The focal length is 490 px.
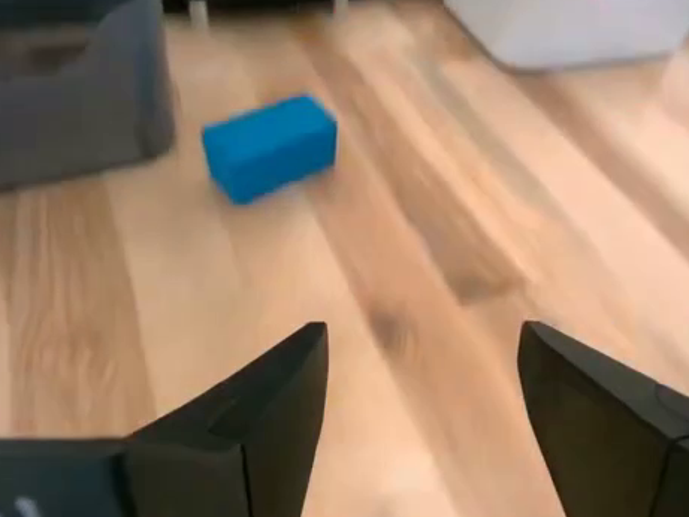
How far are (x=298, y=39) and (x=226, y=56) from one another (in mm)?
54

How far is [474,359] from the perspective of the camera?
20.3 centimetres

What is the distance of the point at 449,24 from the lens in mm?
382

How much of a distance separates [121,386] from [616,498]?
6.79 inches

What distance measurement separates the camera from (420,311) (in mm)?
216

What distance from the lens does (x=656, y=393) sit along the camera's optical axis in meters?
0.068

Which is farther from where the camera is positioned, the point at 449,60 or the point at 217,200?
the point at 449,60

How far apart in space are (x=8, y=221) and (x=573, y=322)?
0.264 metres

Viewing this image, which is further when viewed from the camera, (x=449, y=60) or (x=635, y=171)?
(x=449, y=60)

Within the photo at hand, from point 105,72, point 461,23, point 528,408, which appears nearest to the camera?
point 528,408

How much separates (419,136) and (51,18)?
0.240 meters

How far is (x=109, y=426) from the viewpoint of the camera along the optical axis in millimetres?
179

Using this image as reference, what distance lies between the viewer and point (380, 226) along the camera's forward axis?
0.805 ft

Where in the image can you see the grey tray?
[29, 64]

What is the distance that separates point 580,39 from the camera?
0.334 m

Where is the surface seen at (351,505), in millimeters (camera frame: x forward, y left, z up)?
(166, -3, -85)

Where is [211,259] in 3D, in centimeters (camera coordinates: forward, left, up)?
(22.6, 6.0, 0.0)

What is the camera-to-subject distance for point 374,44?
355mm
